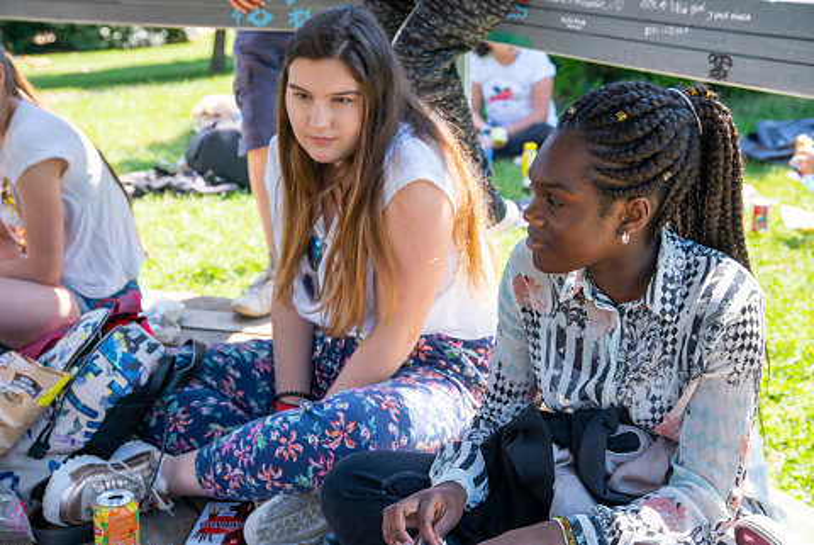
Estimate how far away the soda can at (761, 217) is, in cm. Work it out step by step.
Endpoints: (763, 198), (758, 232)
Actual span ≈ 17.8 cm
Apparent span = sqrt((763 - 758)^2 + (232 - 198)^2) = 34 px
Focal length ≈ 970 px
Depth = focal length * actual span / apparent span = 970 * 17.8 / 34 = 507.8 cm
